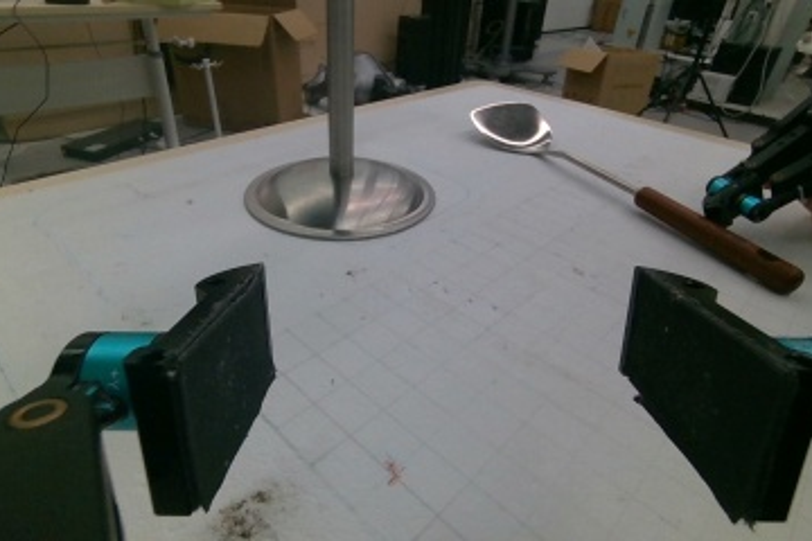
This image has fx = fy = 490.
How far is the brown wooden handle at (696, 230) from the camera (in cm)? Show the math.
Actual size ≈ 12.5 cm
Endpoints: (634, 196), (798, 286)
Size in pixels = √((798 - 634)² + (286 - 196)²) = 187 px
Depth = focal length · actual size / size in pixels = 490 · 12.5 / 187 = 32.8 cm
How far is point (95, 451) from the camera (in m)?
0.052
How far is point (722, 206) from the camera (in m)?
0.344
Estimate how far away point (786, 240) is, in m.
0.378
